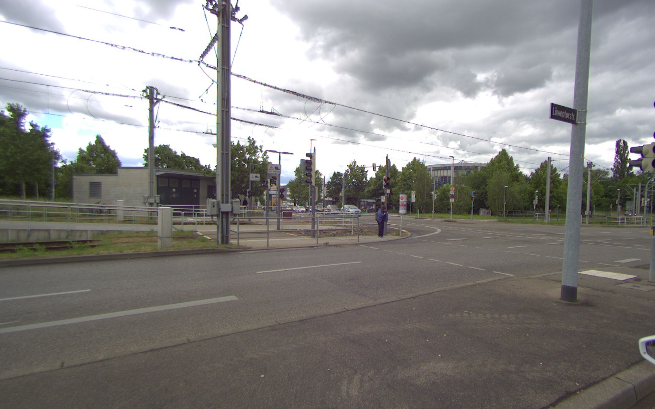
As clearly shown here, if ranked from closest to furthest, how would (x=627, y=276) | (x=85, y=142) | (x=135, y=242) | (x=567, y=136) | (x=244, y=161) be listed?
(x=567, y=136)
(x=627, y=276)
(x=135, y=242)
(x=244, y=161)
(x=85, y=142)

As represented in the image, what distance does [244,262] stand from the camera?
818cm

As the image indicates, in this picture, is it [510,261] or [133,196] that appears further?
[133,196]

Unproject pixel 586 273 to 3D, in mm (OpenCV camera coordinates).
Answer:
(5634, 1407, 7362)

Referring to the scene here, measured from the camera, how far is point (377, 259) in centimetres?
895

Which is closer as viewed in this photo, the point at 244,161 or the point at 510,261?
the point at 510,261

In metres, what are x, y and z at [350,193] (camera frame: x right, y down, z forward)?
(4.71, -3.08, 76.92)

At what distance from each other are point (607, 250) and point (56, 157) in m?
39.8

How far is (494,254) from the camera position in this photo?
10.3m

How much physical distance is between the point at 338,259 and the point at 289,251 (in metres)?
1.78

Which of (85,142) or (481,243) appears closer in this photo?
(481,243)

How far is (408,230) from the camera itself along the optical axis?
19269 millimetres

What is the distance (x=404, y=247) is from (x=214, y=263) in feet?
20.7

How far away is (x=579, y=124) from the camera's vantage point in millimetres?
4901

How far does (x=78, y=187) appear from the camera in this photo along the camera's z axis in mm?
28698

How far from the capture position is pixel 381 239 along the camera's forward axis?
46.2ft

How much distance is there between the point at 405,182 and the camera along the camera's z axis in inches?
2946

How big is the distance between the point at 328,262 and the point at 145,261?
445cm

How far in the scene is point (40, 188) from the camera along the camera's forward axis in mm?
32708

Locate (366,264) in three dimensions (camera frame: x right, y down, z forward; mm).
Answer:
(886, 1347, 8185)

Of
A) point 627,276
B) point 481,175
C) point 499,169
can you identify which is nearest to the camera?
point 627,276

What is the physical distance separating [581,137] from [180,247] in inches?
370

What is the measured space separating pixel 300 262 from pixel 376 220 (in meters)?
8.19
